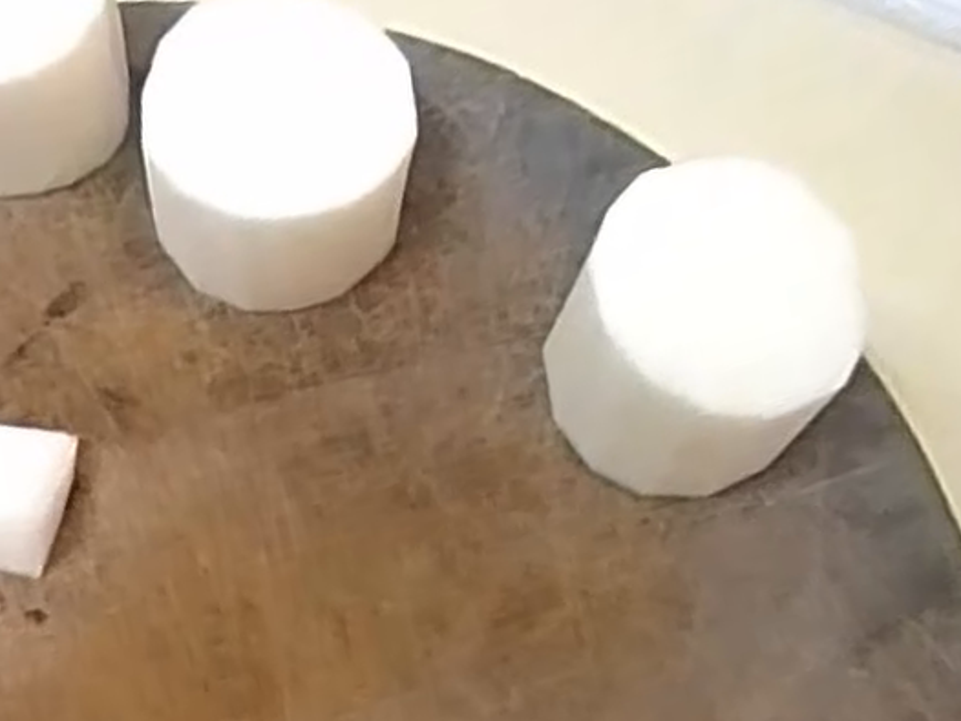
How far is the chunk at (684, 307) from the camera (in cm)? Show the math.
Opposite edges: (699, 159), (699, 499)
Physical size ≈ 6.4 cm
Size in pixels = 499 - 159 = 340 px
Focal length ≈ 1220 px
Depth = focal length · physical size / size in pixels = 1220 · 6.4 / 340 = 23.0 cm
